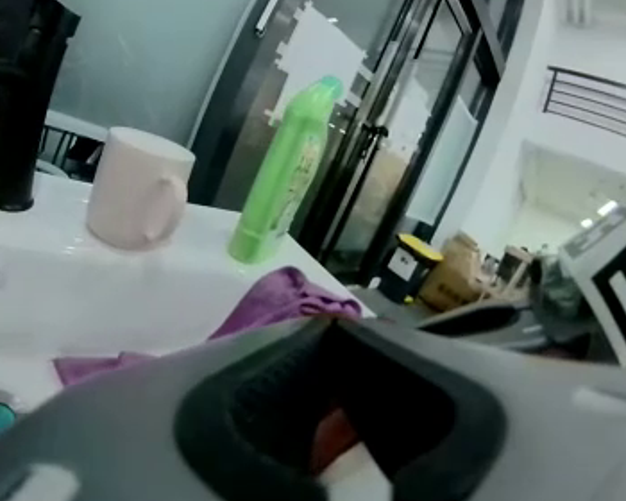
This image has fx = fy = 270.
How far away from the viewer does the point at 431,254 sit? 7.6 feet
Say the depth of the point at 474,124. 8.0 feet
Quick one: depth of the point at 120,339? 0.8 feet
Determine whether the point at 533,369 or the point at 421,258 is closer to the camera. The point at 533,369
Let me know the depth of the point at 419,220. 9.0 feet
